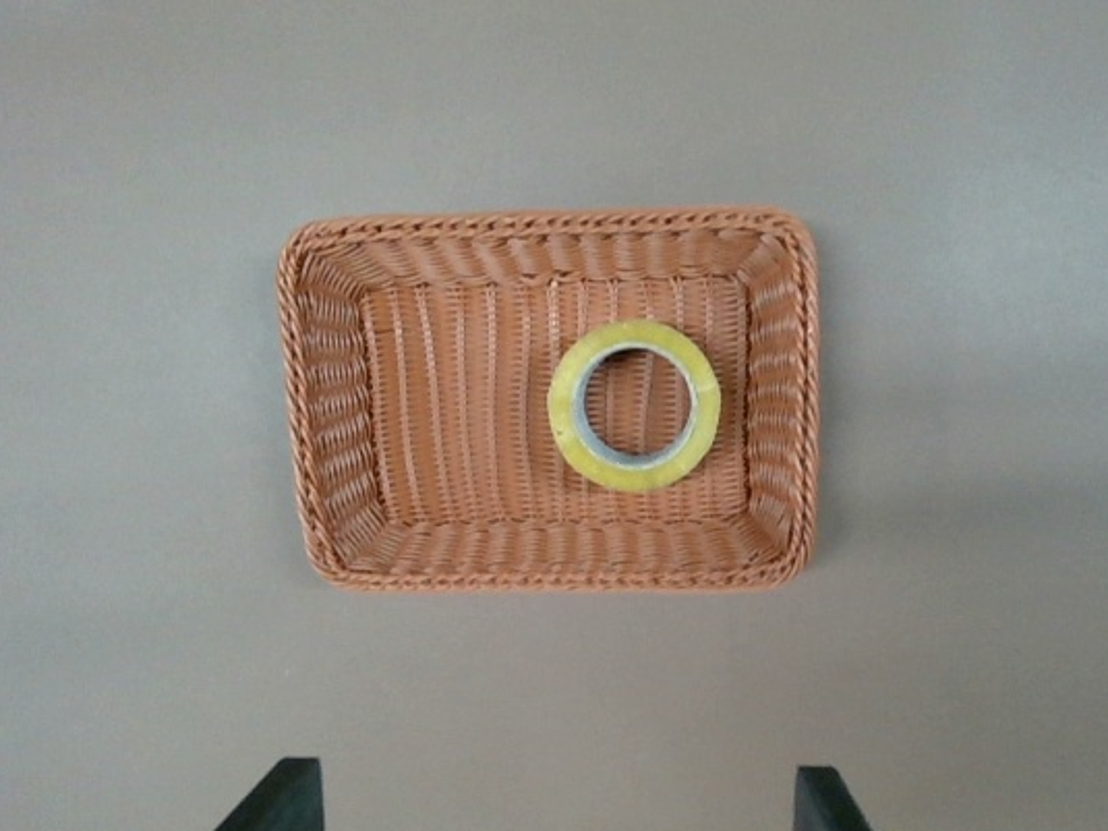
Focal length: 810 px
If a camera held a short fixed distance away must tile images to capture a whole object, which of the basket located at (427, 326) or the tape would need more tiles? the basket
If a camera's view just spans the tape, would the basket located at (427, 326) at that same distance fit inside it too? no
